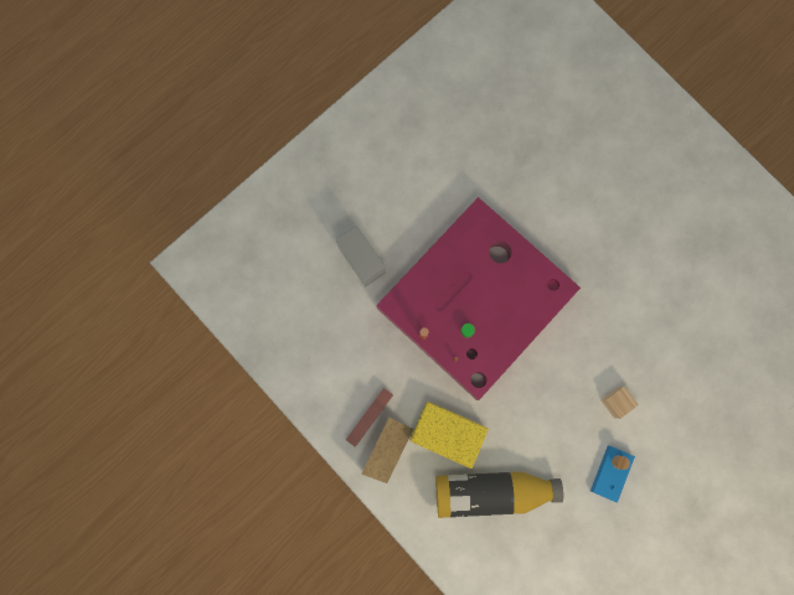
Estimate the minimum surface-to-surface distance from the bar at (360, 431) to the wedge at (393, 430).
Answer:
0.013 meters
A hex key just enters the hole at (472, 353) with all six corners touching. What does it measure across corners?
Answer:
0.015 meters
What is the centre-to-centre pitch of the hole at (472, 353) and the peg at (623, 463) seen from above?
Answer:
0.236 meters
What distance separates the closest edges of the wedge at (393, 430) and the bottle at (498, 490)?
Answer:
0.055 meters
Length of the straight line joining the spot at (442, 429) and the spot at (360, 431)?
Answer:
0.108 meters
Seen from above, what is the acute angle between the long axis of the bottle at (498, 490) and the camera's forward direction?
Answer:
86 degrees
